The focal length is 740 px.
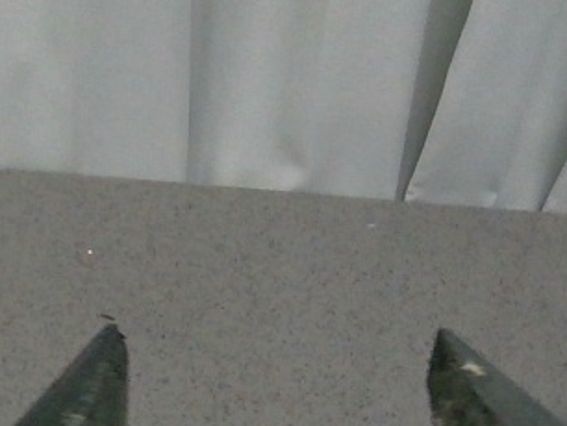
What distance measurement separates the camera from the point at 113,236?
573 mm

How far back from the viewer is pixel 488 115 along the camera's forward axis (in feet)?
2.05

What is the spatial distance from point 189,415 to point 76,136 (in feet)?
0.99

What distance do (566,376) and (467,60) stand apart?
0.24m

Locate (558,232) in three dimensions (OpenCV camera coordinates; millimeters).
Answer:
(234, 17, 661)

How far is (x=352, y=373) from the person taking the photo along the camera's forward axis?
48.6 centimetres

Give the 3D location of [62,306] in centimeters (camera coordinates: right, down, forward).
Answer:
(-15.3, 6.5, 50.0)

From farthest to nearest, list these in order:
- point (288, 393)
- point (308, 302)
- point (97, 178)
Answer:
point (97, 178), point (308, 302), point (288, 393)

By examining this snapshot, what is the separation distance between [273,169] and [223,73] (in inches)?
3.85

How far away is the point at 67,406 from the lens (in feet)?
0.26

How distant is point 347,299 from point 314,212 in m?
0.11

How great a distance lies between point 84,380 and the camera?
0.270 ft

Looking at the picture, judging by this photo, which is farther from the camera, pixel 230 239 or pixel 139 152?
pixel 139 152

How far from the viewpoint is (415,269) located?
590 millimetres

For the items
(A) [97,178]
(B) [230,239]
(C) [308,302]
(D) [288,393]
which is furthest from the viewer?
(A) [97,178]

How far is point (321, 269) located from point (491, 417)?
19.37 inches

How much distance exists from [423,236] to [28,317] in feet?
1.06

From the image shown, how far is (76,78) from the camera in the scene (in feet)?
1.98

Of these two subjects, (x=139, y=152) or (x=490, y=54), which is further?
(x=139, y=152)

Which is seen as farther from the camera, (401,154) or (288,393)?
(401,154)

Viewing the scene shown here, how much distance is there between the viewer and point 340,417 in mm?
453

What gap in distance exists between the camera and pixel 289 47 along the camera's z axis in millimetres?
593

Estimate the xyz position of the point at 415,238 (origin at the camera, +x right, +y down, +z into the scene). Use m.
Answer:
(0.107, 0.020, 0.624)
